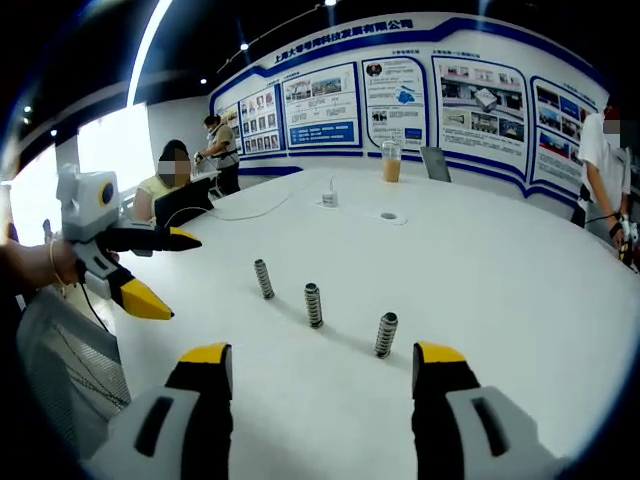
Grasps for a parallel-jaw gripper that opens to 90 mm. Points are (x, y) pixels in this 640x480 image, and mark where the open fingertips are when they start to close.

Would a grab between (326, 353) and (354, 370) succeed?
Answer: No

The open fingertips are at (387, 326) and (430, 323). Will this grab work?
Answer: No

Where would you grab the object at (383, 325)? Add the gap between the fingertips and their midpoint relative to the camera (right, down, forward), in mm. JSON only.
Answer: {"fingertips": [[371, 331], [399, 344]], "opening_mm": 31, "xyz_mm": [58, 85, 178]}

